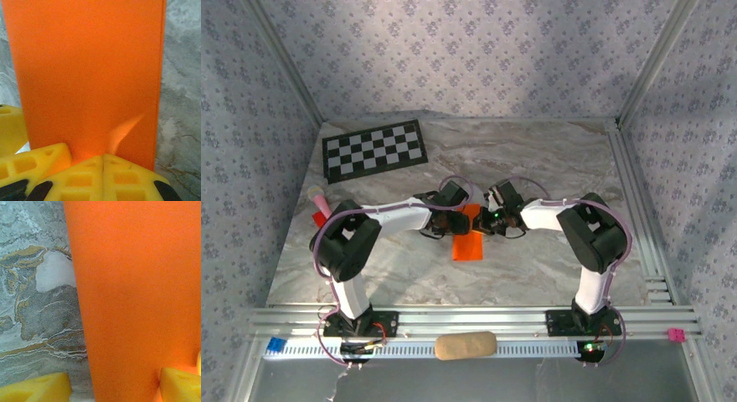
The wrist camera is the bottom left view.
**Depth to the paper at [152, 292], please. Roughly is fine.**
9 cm

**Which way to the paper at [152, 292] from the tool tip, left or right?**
right

